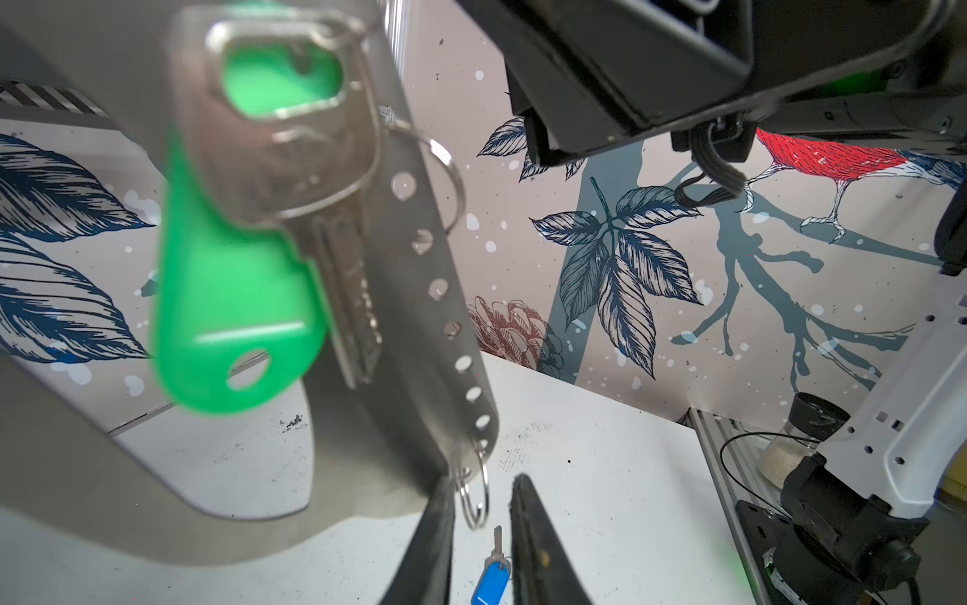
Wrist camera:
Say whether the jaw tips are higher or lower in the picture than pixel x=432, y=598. Higher
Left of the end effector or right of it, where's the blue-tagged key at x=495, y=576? Right!
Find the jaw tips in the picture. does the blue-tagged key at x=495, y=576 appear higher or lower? Lower
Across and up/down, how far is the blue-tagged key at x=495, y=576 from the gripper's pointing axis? Right 13 millimetres; down 284 millimetres
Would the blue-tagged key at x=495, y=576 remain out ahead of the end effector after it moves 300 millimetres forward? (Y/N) N
